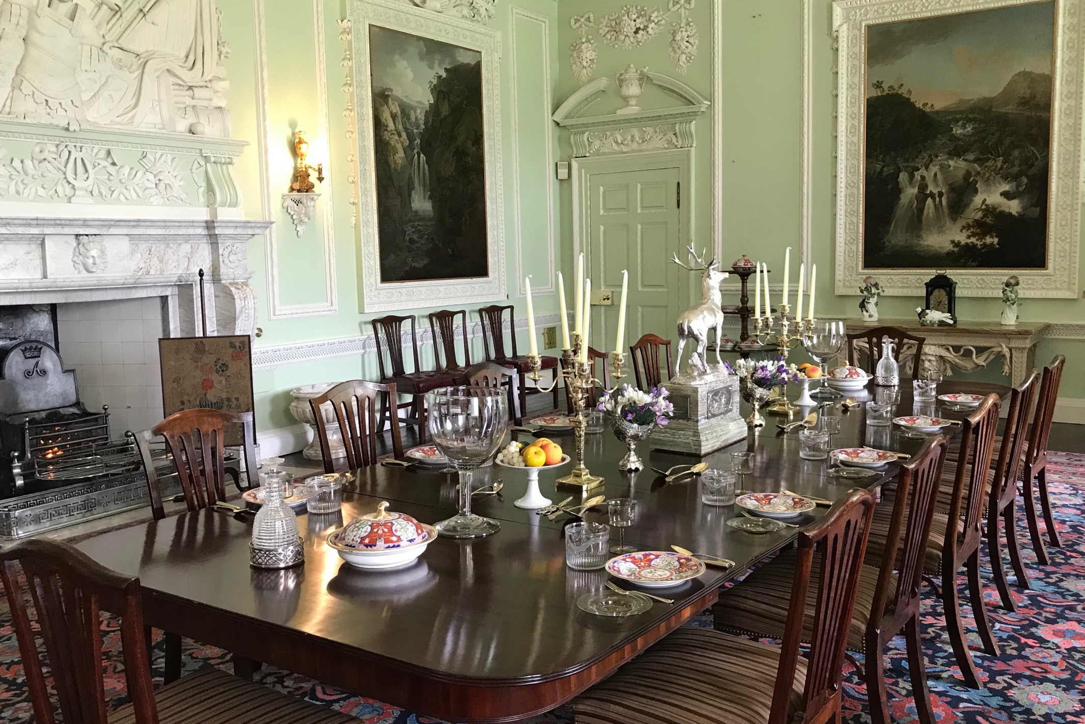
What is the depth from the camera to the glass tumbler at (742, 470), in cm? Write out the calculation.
Edges: (743, 450), (743, 494)
Actual size across the line of sight ≈ 14.5 cm
Size in the image = 494 − 450 = 44 px
Focal length ≈ 950 px
Distance = focal length × actual size / size in the image = 950 × 14.5 / 44 = 313.1 cm
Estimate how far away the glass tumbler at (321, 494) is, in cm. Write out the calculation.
Edges: (303, 484), (342, 484)
Actual size across the line of sight ≈ 11.2 cm
Size in the image = 342 − 303 = 39 px
Distance = focal length × actual size / size in the image = 950 × 11.2 / 39 = 272.8 cm
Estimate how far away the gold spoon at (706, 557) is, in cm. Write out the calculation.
Edges: (670, 549), (734, 566)
Actual size across the line of sight ≈ 15.3 cm
Size in the image = √((734 − 670)² + (566 − 549)²) = 66 px
Distance = focal length × actual size / size in the image = 950 × 15.3 / 66 = 220.2 cm
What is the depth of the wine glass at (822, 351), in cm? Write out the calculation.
Edges: (821, 320), (821, 405)
Actual size across the line of sight ≈ 38.6 cm
Size in the image = 405 − 320 = 85 px
Distance = focal length × actual size / size in the image = 950 × 38.6 / 85 = 431.4 cm
